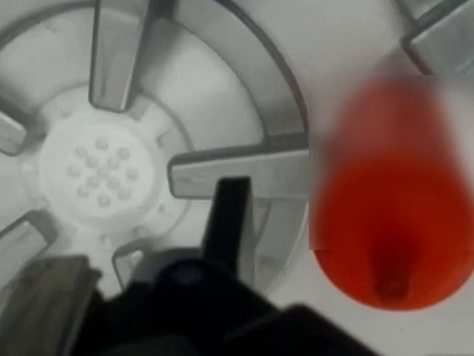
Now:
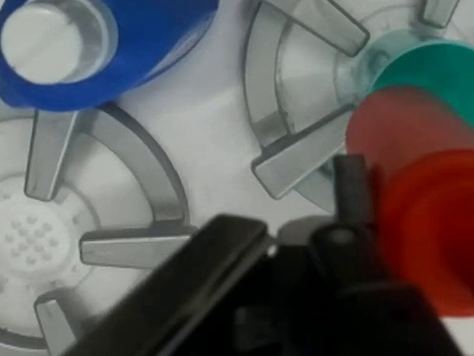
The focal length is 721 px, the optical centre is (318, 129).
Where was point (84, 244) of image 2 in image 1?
[174, 170]
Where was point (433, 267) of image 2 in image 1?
moved
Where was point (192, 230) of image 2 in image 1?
[322, 142]
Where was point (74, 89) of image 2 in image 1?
out of view
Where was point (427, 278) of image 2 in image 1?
moved
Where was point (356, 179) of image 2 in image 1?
on the gripper
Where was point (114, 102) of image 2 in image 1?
out of view
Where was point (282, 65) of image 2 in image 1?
out of view
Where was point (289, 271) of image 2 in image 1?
on the gripper
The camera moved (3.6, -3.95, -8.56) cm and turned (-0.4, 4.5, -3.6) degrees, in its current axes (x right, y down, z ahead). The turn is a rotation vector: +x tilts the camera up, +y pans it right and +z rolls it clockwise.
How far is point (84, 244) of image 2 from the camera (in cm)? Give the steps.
Same point in image 1: (174, 170)
Lens distortion: small
Without the rotation = (174, 170) rotated by (0.4, -4.5, 3.6) degrees = (112, 155)
Parallax in y = 155 - 244 = -89 px
Pixels from centre = 155 - 129 = 26 px
Depth = (focal length * move down - pixels from centre * move ahead) / parallax = (721 * (-3.95) - 26 * (-8.56)) / (-89) = (-2847.95 - (-222.56)) / (-89) = -2625.39 / (-89) = 29.5 cm
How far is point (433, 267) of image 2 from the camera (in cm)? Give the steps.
Same point in image 1: it moved, so can't triangulate
Depth ≈ 14.5 cm
